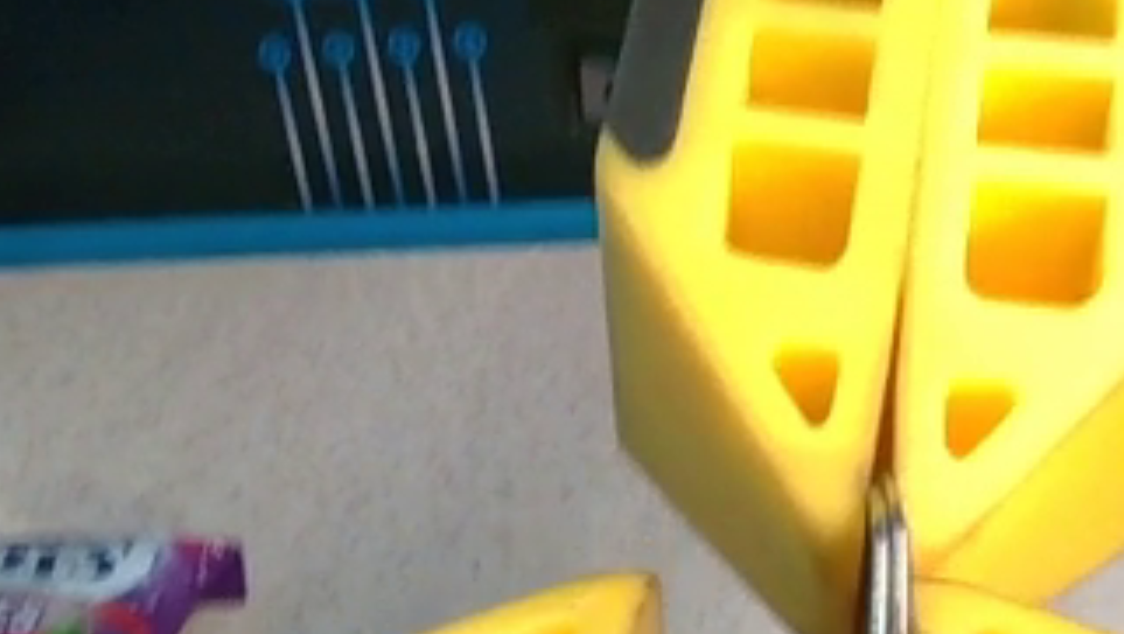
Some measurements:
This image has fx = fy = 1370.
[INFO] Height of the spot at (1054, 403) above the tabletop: 24.8 cm
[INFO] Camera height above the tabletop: 30.3 cm
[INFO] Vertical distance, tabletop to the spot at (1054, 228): 25.5 cm
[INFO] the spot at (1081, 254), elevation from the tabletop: 25.3 cm
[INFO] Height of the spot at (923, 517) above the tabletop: 24.4 cm
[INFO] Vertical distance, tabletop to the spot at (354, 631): 0.0 cm
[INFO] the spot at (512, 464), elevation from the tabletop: 0.0 cm
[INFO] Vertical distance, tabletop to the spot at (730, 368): 25.1 cm
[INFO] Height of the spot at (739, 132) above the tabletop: 26.3 cm
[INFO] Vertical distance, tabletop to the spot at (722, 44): 26.8 cm
